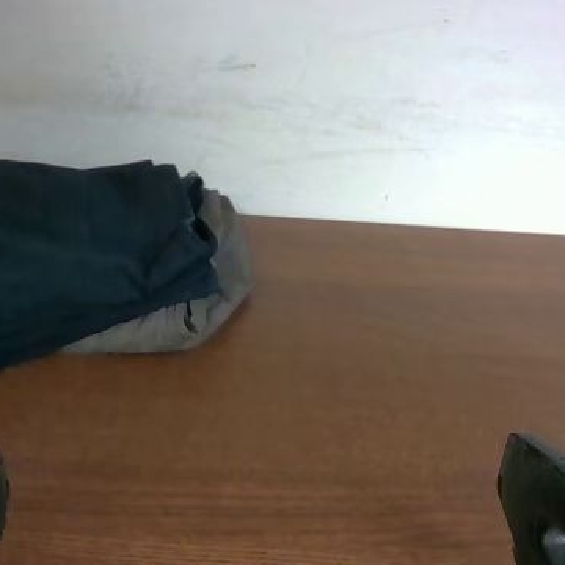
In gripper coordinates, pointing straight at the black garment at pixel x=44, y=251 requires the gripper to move down.
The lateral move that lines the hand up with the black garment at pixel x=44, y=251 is 165 millimetres left.
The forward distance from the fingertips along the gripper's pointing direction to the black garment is 292 millimetres.
